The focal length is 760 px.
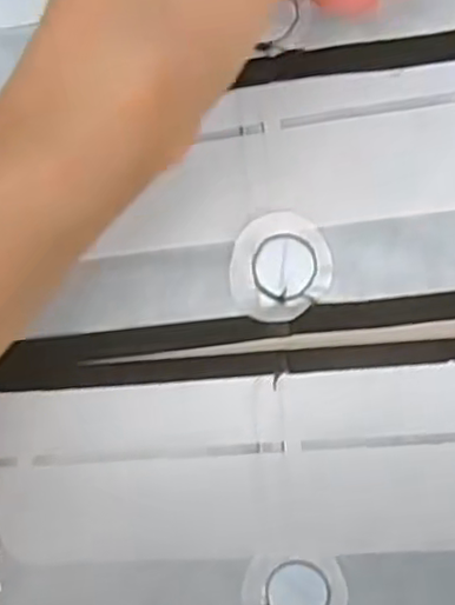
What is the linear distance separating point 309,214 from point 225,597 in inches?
5.38

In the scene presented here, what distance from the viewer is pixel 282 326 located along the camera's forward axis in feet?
0.87

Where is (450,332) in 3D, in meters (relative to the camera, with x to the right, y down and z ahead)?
(0.077, 0.011, 0.257)

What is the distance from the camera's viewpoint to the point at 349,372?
0.858ft

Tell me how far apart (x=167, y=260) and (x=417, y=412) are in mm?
103

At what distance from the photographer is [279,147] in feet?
0.90

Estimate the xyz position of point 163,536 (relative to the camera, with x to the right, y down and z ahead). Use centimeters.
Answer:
(-2.3, 8.4, 26.6)

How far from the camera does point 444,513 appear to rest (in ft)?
0.81

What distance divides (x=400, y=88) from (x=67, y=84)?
13.1 cm

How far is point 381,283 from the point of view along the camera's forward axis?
260 millimetres

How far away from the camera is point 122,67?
18.3cm

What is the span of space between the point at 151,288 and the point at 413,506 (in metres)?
0.12

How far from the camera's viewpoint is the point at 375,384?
10.20 inches

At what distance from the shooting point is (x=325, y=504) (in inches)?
10.07

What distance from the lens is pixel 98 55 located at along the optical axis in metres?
0.18

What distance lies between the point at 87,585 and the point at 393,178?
18.1 cm

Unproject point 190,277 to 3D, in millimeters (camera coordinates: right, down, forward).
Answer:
(-13, -8, 275)

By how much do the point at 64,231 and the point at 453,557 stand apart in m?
0.16
